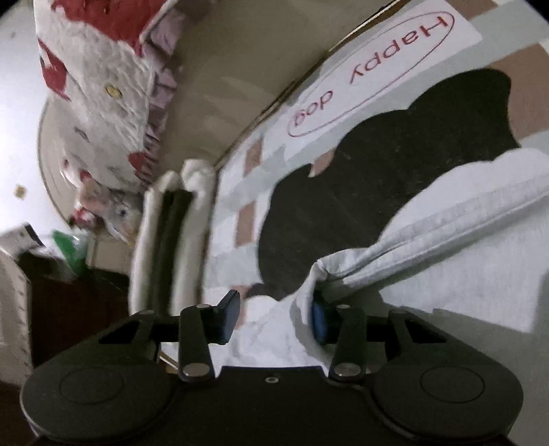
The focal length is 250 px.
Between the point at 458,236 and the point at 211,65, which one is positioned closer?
the point at 458,236

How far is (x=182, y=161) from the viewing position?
65.8 centimetres

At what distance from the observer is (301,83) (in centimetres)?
34.7

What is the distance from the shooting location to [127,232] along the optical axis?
87.6cm

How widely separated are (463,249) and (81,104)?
27.79 inches

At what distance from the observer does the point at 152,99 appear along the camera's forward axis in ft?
1.34

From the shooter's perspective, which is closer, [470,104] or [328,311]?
[328,311]

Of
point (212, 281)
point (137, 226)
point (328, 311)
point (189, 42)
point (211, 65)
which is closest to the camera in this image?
point (328, 311)

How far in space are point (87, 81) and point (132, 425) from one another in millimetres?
582

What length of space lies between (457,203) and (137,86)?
0.52 meters

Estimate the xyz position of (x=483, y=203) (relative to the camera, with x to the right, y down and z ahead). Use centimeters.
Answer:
(11.8, -2.0, 10.5)

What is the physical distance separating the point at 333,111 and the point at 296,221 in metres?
0.14

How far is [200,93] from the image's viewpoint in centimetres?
41.2

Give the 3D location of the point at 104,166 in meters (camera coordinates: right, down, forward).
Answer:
(-0.554, -0.244, 0.704)

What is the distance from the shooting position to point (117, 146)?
0.58 m

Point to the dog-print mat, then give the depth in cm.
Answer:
(377, 172), 19.5 cm

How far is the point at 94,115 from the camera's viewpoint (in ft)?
1.49

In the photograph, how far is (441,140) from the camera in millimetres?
144
